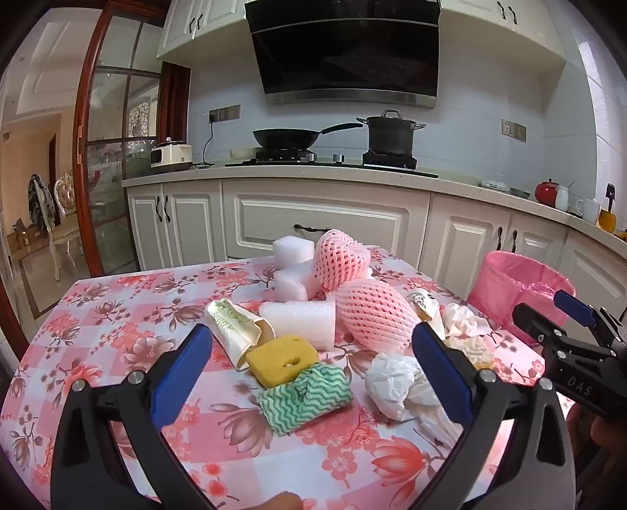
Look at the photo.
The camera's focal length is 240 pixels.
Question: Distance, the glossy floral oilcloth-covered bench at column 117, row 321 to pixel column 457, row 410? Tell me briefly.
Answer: 0.430 m

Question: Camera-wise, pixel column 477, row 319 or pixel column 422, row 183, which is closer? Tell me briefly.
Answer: That would be pixel column 477, row 319.

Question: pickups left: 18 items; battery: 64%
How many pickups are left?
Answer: 18 items

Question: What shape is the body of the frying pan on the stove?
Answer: round and shallow

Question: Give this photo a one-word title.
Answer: Kitchen

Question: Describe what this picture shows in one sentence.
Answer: A robot gripper reaches over a table with a pink floral cover, where foam pieces, crumpled paper and plastic, a yellow sponge and a green patterned cloth are piled in front of white kitchen cabinets and a stove.

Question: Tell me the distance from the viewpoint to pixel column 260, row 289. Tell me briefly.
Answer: I'd say 0.412 m.

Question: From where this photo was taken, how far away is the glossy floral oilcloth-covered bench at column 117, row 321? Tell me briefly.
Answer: Depth: 0.285 m.

